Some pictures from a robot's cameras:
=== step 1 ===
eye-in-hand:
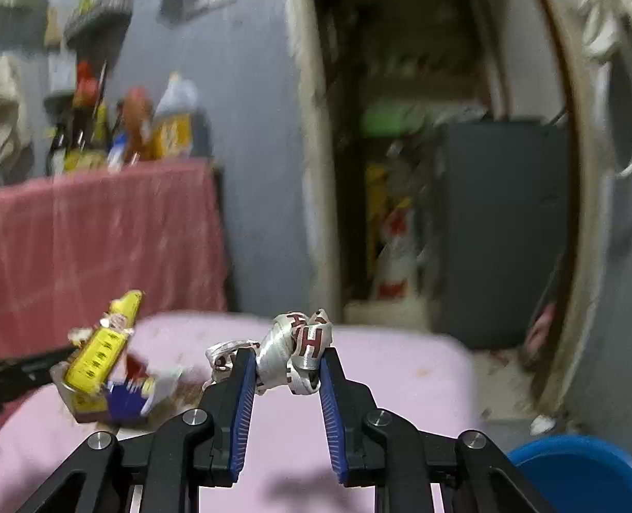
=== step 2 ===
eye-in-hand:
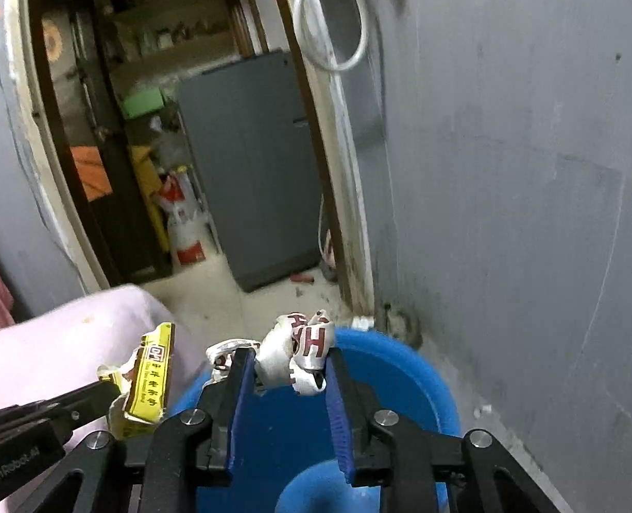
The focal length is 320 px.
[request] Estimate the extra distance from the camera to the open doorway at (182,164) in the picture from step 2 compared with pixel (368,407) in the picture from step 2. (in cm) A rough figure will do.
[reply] ~148 centimetres
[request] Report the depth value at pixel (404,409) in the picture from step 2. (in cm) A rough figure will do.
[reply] ~28 centimetres
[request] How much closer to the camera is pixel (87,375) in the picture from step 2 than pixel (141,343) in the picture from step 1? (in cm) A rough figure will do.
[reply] 16 centimetres
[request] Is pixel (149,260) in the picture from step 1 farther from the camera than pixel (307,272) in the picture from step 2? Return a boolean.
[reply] False
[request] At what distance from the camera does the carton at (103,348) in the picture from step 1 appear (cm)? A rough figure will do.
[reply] ~13 centimetres
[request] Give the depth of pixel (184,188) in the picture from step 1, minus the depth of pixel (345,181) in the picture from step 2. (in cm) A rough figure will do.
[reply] -21 centimetres
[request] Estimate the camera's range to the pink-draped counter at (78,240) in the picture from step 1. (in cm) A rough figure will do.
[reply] ~35 centimetres
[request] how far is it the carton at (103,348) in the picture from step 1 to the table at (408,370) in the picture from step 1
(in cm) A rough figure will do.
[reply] ~27 centimetres
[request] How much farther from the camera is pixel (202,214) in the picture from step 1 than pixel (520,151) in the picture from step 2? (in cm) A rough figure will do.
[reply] 26 centimetres
